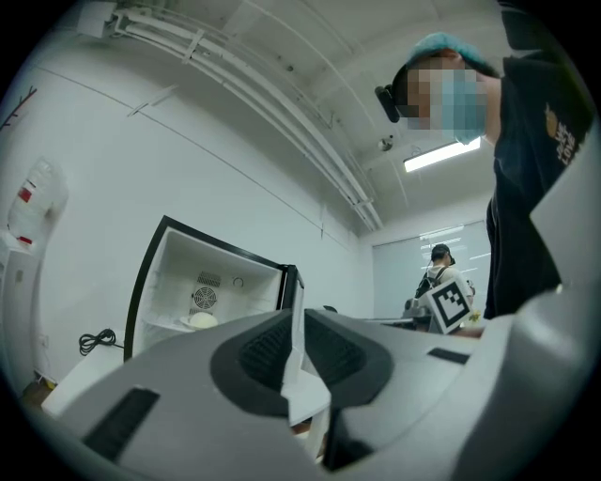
Operator: Which one is farther, camera-wise: the plate at [201, 320] or the point at [329, 299]?
Robot: point at [329, 299]
Operator: Please give distance of the point at [340, 263] from the plate at [201, 320]. I need it in m. Leave out the unit.
Robot: 2.08
Operator: Between the point at [366, 315] and the point at [234, 152], which is further from where the shot was taken?
Robot: point at [366, 315]
Operator: what is distance of the point at [334, 260] to the camera
I need it in m. Leave out the unit.
Robot: 2.08
Operator: Work out how far the point at [329, 299] is from the point at [429, 231]. I need it in m. Leave out the unit.
Robot: 2.14
